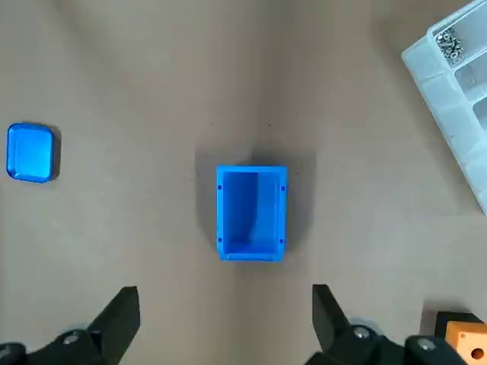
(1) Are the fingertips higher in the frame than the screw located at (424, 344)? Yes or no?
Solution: Yes.
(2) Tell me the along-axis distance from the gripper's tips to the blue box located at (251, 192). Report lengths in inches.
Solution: 15.7 inches forward.
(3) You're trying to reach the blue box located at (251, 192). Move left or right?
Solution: Right!
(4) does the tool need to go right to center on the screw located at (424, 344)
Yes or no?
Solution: yes
